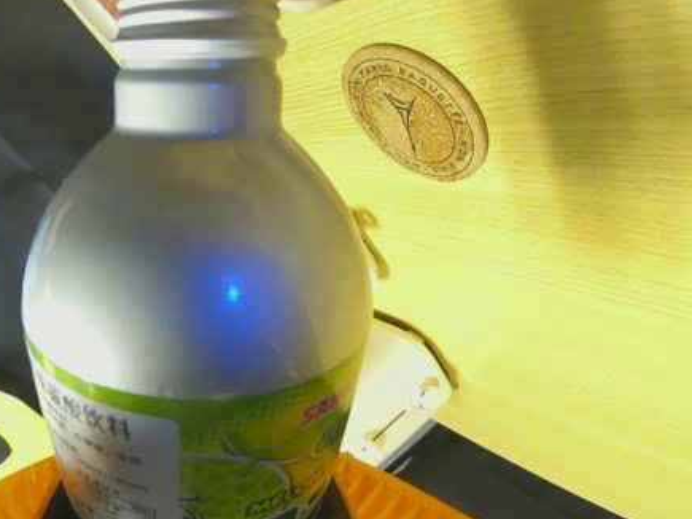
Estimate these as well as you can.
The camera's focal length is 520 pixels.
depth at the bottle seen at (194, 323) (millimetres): 69
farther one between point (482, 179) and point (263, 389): point (482, 179)
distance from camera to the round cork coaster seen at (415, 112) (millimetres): 279
